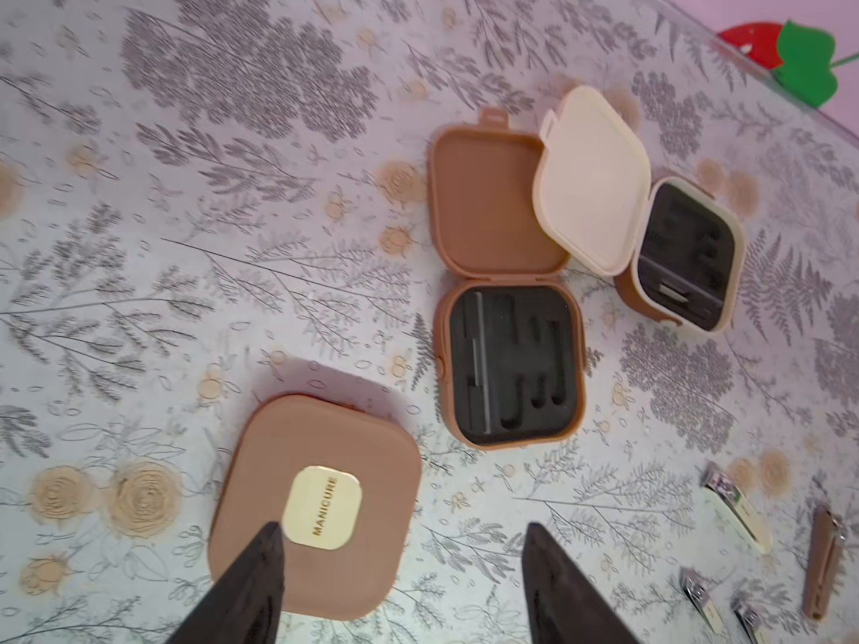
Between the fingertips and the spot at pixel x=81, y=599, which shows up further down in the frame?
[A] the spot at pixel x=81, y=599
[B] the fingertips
A
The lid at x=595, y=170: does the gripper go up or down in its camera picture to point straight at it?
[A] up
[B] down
A
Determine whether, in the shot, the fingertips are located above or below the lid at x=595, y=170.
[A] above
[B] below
B
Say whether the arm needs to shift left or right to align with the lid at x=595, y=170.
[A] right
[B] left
A
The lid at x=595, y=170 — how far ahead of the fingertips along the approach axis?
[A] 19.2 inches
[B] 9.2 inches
B
